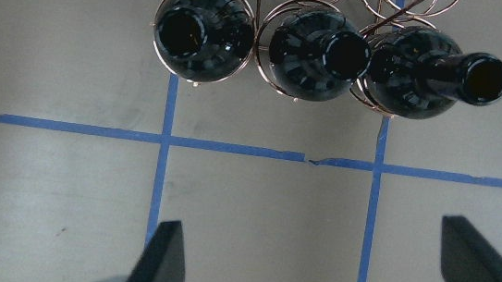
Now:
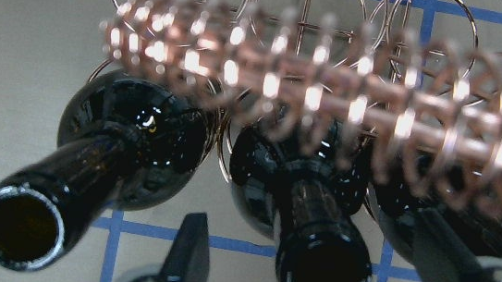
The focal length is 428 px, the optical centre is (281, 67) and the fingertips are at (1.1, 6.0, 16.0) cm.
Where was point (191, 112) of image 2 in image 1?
[244, 13]
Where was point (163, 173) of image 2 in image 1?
[224, 54]
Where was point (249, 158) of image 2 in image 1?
[283, 43]
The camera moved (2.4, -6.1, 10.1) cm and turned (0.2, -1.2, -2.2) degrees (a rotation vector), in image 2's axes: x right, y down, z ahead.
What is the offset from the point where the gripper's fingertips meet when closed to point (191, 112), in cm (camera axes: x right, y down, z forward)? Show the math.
Match in image 1: (244, 13)
Lens distortion: small
Without the rotation = (244, 13) rotated by (-0.2, 1.2, 2.2) degrees = (255, 13)
Parallax in y = 13 - 112 = -99 px
Pixels from centre = 13 - 67 = -54 px
Depth = (focal length · move down - pixels from centre · move ahead) / parallax = (428 · (-6.1) - (-54) · 10.1) / (-99) = (-2610.8 - (-545.4)) / (-99) = -2065.4 / (-99) = 20.9 cm
Right of the camera = (x - centre x) · depth / focal length = (191 - 281) · 20.9 / 428 = -4.4 cm
Down from the camera = (y - centre y) · depth / focal length = (112 - 67) · 20.9 / 428 = 2.2 cm
Offset = (right, down, depth) - fingertips = (-4.4, 2.2, 20.9) - (1.1, 6.0, 16.0) = (-5.5, -3.8, 4.9) cm
Between the fingers? no
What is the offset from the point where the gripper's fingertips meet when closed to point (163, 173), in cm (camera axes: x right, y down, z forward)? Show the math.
Match in image 1: (224, 54)
Lens distortion: small
Without the rotation = (224, 54) rotated by (-0.2, 1.2, 2.2) degrees = (234, 54)
Parallax in y = 54 - 173 = -119 px
Pixels from centre = 54 - 67 = -13 px
Depth = (focal length · move down - pixels from centre · move ahead) / parallax = (428 · (-6.1) - (-13) · 10.1) / (-119) = (-2610.8 - (-131.3)) / (-119) = -2479.5 / (-119) = 20.8 cm
Right of the camera = (x - centre x) · depth / focal length = (163 - 281) · 20.8 / 428 = -5.7 cm
Down from the camera = (y - centre y) · depth / focal length = (173 - 67) · 20.8 / 428 = 5.2 cm
Offset = (right, down, depth) - fingertips = (-5.7, 5.2, 20.8) - (1.1, 6.0, 16.0) = (-6.8, -0.8, 4.8) cm
Between the fingers? no
